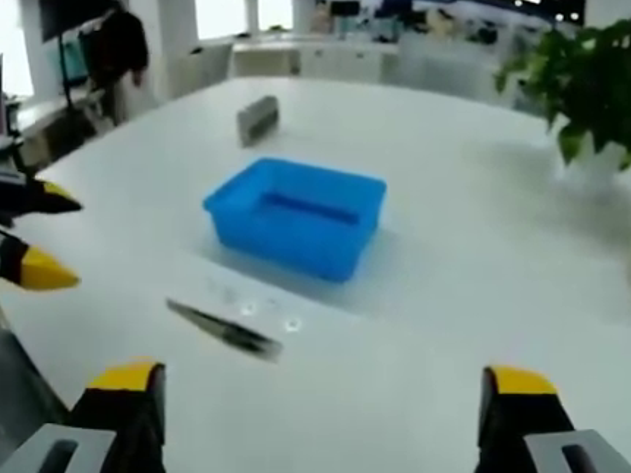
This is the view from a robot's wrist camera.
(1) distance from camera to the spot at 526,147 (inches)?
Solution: 22.6 in
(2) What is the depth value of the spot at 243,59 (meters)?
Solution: 3.292 m
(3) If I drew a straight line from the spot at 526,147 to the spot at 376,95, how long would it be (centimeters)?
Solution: 47.1 cm
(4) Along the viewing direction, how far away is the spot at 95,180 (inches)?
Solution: 19.1 in
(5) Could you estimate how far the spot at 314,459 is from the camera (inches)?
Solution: 6.6 in
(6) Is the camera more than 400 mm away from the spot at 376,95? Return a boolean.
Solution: true
